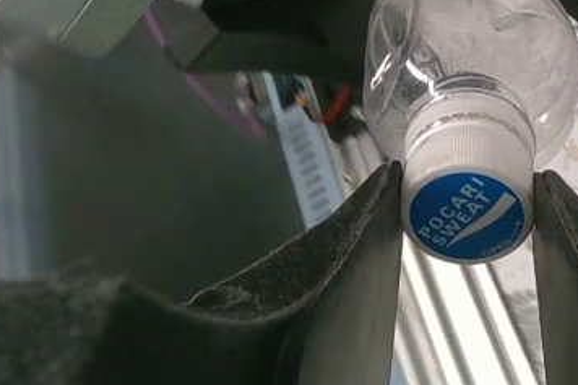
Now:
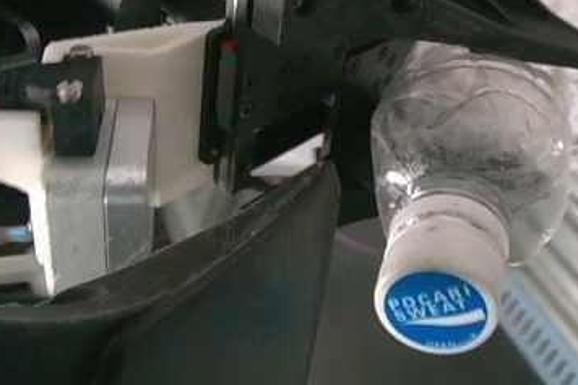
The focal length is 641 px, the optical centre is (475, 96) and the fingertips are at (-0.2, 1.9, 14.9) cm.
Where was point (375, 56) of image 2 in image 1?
out of view
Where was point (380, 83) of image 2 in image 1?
out of view
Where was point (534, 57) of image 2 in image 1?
[565, 1]
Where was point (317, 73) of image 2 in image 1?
out of view
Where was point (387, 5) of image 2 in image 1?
out of view
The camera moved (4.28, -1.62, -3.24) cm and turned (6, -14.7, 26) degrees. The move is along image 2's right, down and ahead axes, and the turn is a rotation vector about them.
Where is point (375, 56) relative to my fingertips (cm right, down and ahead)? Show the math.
Match in image 1: out of view, so can't triangulate
Estimated depth: about 25.1 cm
Right of the camera = (x - centre x) * depth / focal length = (375 - 475) * 25.1 / 641 = -3.9 cm
Down from the camera = (y - centre y) * depth / focal length = (56 - 96) * 25.1 / 641 = -1.6 cm
Offset = (right, down, depth) - fingertips = (-3.9, -1.6, 25.1) - (-0.2, 1.9, 14.9) = (-3.7, -3.5, 10.2) cm
Would the fingertips close on that exact spot? no
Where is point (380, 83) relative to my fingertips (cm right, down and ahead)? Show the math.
Match in image 1: out of view, so can't triangulate
Estimated depth: about 26.1 cm
Right of the camera = (x - centre x) * depth / focal length = (380 - 475) * 26.1 / 641 = -3.9 cm
Down from the camera = (y - centre y) * depth / focal length = (83 - 96) * 26.1 / 641 = -0.5 cm
Offset = (right, down, depth) - fingertips = (-3.9, -0.5, 26.1) - (-0.2, 1.9, 14.9) = (-3.7, -2.4, 11.2) cm
Would the fingertips close on that exact spot? no
